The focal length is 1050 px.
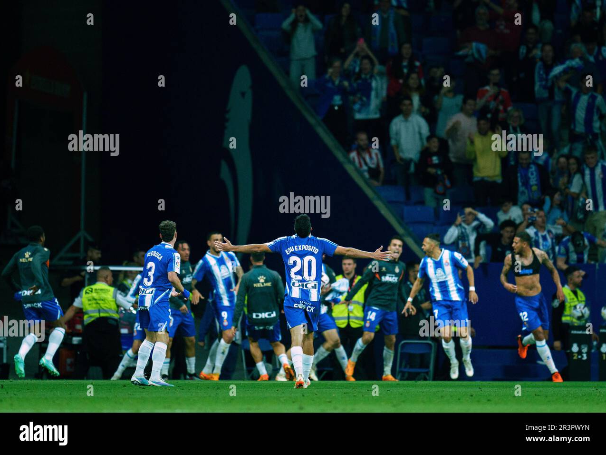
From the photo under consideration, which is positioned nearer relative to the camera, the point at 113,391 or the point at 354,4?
the point at 113,391

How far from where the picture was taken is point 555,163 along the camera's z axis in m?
21.3

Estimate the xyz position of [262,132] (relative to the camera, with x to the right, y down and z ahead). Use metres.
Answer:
(-0.80, -1.88, 20.81)

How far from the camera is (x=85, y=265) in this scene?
766 inches

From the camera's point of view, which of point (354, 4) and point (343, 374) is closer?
point (343, 374)

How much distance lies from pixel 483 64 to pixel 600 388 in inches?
389

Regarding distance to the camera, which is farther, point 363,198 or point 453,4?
point 453,4

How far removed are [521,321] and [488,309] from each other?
0.60 meters

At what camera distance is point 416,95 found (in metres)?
21.4

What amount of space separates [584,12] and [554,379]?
9.15 meters

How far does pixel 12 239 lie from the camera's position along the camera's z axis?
75.5 ft

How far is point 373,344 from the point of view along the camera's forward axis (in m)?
19.1

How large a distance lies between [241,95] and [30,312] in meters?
7.14

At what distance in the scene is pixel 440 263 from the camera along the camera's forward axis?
17715 mm

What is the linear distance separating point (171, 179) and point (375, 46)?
5262 millimetres

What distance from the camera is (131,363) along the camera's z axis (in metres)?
17.7

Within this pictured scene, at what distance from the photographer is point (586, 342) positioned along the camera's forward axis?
1809 cm

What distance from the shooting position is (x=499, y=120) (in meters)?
21.0

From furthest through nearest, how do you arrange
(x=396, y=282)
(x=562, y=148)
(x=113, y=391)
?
(x=562, y=148) > (x=396, y=282) > (x=113, y=391)

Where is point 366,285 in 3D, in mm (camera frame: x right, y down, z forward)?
(1126, 1028, 18748)

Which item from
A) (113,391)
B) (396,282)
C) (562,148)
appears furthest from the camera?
(562,148)

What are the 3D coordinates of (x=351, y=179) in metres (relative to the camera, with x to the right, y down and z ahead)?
(0.89, -0.88, 19.17)

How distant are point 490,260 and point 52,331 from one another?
8.06m
